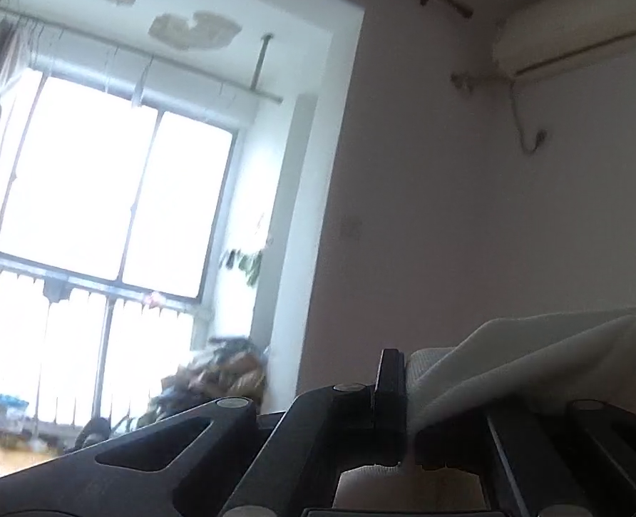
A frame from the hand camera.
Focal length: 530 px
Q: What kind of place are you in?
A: You're in a room that opens onto an enclosed balcony.
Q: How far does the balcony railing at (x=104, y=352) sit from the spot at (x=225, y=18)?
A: Roughly 2.05 metres
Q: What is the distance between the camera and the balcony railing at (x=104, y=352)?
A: Roughly 3.05 metres
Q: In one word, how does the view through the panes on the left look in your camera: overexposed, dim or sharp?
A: Overexposed
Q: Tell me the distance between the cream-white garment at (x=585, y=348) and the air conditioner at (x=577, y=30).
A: Roughly 2.13 metres
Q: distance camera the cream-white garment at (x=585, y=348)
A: Roughly 0.09 metres
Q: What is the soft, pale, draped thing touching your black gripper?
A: A piece of white cloth
